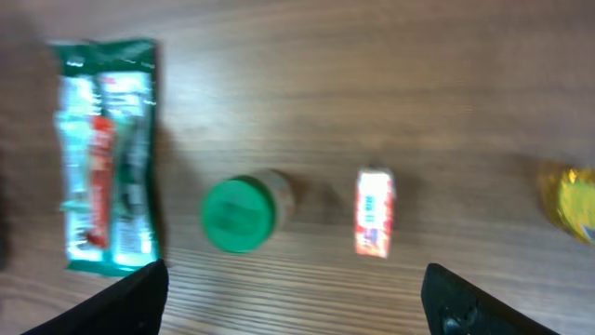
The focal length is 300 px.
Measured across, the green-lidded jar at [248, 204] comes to 6 centimeters.
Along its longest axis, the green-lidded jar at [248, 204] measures 9 centimeters.
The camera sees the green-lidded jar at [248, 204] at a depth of 25 centimeters.
